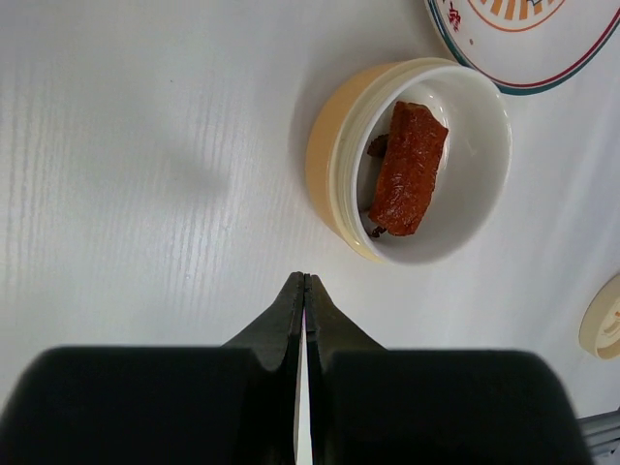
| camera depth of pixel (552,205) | 34.2 centimetres |
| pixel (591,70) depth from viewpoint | 30.1 centimetres |
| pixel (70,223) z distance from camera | 18.5 centimetres |
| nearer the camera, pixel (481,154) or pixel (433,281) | pixel (481,154) |
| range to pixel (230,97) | 19.6 centimetres |
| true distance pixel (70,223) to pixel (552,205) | 37.5 centimetres |
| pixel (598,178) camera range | 35.8 centimetres |
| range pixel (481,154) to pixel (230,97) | 15.2 centimetres |
